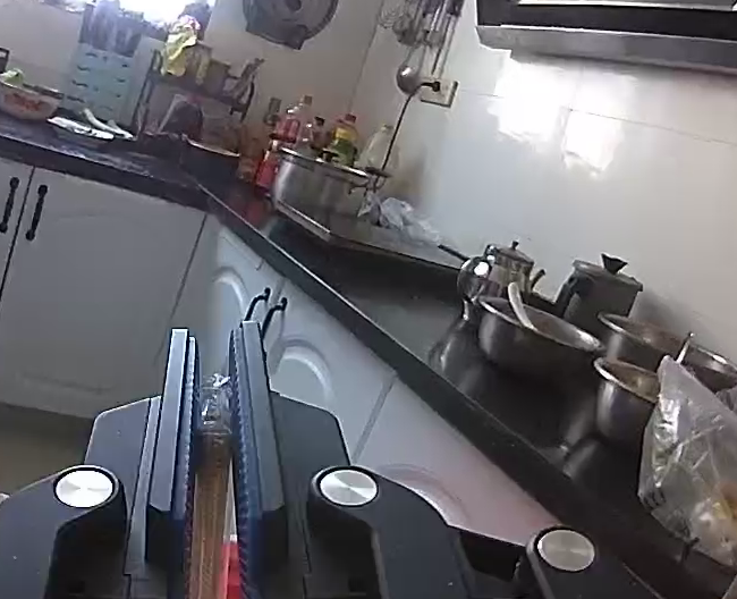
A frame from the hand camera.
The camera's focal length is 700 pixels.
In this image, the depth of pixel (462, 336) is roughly 101.5 cm.
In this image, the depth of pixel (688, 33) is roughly 110.8 cm.
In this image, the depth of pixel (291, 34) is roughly 203.6 cm.
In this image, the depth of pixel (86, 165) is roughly 139.5 cm.
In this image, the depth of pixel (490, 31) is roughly 160.2 cm.
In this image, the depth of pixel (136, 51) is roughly 185.0 cm.
